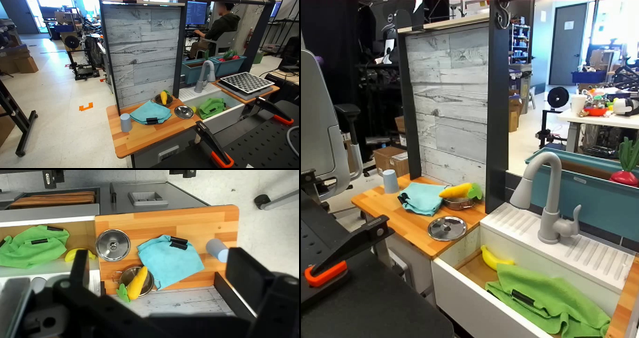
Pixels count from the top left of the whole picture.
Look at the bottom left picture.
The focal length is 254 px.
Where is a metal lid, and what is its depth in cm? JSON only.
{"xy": [113, 245], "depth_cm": 73.7}
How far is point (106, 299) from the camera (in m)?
0.096
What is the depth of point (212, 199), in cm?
128.6
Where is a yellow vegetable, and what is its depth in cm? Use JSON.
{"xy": [137, 283], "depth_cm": 72.1}
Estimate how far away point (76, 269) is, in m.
0.128
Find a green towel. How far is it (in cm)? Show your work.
Pixel: (32, 248)
Opposite edges: (25, 229), (35, 265)
Span in pixels = √((35 - 25)² + (265 - 229)²) = 37 px
Actual span ≈ 11.6 cm
Distance = focal length · actual span / span in pixels = 254 · 11.6 / 37 = 79.6 cm
